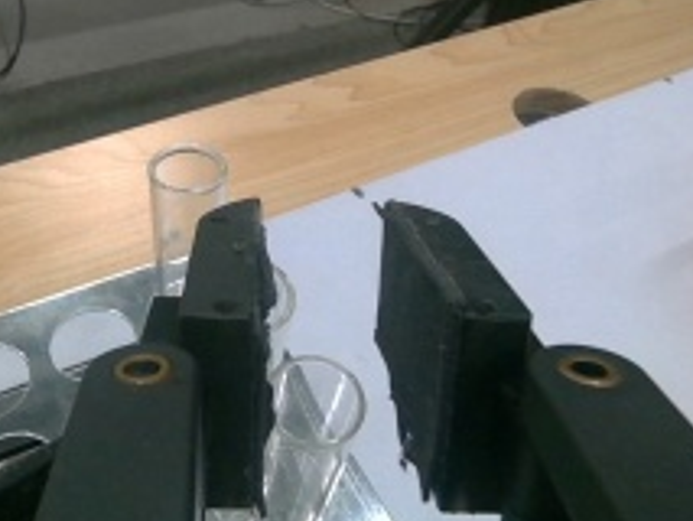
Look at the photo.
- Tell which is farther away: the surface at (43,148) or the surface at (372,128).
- the surface at (43,148)
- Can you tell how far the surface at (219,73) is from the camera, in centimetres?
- about 153.0 centimeters
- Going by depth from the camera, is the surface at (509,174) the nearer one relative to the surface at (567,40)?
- yes
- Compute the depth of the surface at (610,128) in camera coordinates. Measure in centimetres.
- about 35.9 centimeters
